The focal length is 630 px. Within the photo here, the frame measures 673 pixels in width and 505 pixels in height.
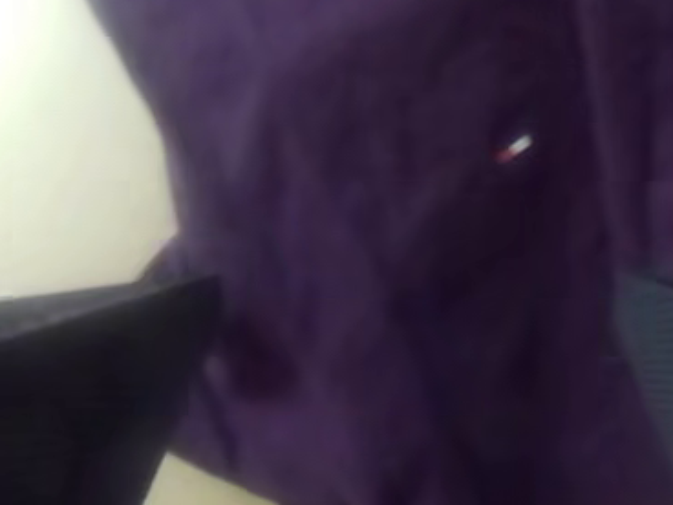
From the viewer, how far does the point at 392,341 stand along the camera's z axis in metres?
0.187

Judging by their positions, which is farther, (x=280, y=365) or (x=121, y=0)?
(x=121, y=0)

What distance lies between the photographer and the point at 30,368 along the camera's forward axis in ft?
0.208

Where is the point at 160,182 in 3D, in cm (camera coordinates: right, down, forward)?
(-6.8, -2.5, 23.4)

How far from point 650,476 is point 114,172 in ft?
0.725

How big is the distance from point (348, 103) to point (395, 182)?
28 millimetres

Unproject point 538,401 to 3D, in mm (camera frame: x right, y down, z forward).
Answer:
(61, 48, 186)

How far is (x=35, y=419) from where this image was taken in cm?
6.5

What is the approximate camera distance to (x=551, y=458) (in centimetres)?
18.3

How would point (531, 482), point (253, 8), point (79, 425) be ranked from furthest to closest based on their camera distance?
point (253, 8)
point (531, 482)
point (79, 425)

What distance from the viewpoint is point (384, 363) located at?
187 millimetres

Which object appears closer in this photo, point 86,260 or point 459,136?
point 459,136

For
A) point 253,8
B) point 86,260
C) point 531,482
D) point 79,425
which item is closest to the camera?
point 79,425

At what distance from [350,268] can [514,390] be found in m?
0.063

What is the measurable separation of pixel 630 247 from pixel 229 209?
0.414 ft

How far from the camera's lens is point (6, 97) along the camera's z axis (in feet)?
0.854

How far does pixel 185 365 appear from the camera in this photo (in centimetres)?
10.1

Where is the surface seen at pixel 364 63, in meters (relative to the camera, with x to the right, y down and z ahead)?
(0.008, -0.058, 0.186)

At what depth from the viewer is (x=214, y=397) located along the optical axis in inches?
8.12

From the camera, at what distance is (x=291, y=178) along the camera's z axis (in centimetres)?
19.1

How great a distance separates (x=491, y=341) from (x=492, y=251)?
0.028 m

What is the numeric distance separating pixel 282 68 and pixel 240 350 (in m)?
0.091

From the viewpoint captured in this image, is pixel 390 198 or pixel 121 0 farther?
pixel 121 0
